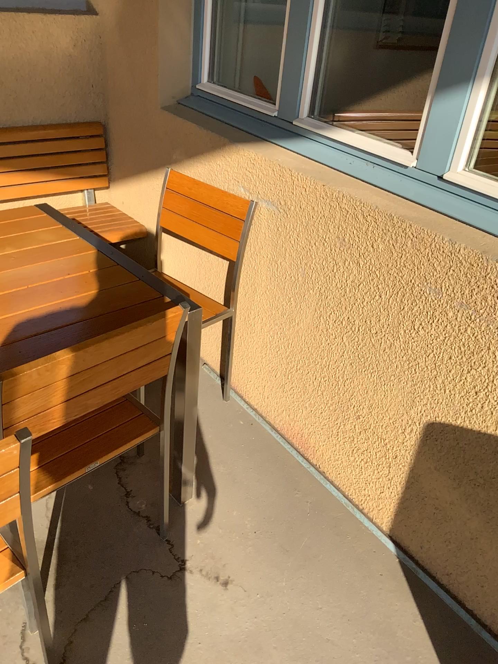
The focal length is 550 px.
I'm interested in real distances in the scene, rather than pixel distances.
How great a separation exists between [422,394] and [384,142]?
738 mm

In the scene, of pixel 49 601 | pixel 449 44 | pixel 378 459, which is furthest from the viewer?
pixel 378 459

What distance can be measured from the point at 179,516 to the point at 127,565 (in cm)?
22

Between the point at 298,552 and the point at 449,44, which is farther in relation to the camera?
the point at 298,552

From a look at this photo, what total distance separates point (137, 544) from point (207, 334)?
40.0 inches

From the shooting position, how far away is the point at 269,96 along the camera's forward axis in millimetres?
2648

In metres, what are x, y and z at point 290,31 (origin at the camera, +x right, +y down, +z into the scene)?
(0.13, -0.95, 1.76)

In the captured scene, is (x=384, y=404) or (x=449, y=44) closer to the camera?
(x=449, y=44)

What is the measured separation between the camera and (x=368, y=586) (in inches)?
64.4

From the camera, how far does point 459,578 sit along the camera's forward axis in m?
1.59

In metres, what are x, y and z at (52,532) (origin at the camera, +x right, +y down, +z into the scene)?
(-0.59, 0.60, 1.65)

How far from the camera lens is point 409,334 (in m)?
1.51

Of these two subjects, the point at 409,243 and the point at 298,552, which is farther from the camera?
the point at 298,552

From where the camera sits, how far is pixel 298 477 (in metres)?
1.99

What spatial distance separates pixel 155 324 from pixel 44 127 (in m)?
1.78

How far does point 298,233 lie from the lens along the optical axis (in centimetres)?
177

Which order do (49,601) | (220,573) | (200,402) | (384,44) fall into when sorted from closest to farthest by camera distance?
1. (49,601)
2. (220,573)
3. (200,402)
4. (384,44)

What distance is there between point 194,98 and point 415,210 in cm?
119

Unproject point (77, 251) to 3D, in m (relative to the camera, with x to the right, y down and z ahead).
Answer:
(-0.52, -0.24, 1.67)

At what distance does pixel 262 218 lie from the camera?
191cm

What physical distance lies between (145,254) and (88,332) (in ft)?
4.71

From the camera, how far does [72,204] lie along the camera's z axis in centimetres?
267

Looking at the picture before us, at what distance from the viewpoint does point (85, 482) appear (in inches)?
73.5
